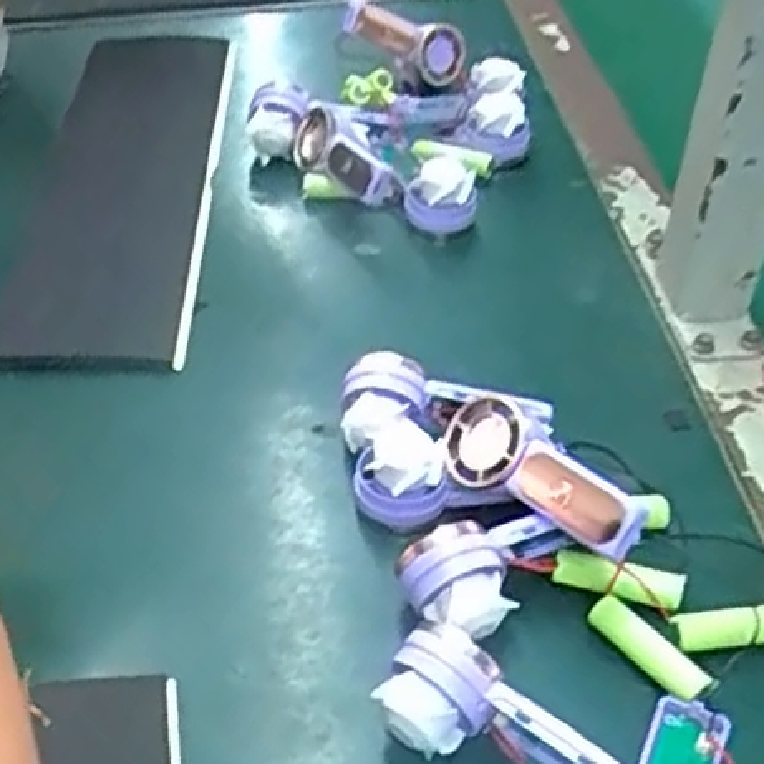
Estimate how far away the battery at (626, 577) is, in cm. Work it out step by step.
Opposite edges: (555, 566), (684, 595)
Actual span ≈ 5.3 cm
Apparent span = √((684 − 555)² + (595 − 566)²) = 132 px
Focal length ≈ 1140 px
Depth = focal length × actual span ÷ apparent span = 1140 × 5.3 ÷ 132 = 45.8 cm
